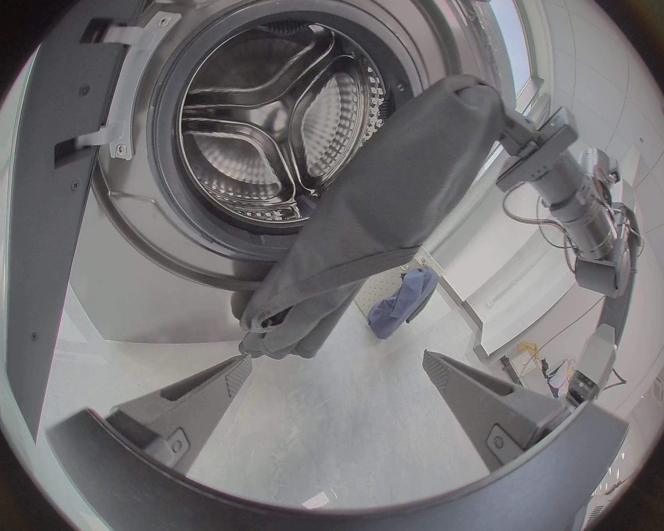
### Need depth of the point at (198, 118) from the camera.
26.4 centimeters

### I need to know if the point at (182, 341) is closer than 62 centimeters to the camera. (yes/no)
yes

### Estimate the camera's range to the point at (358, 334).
71.5 centimeters

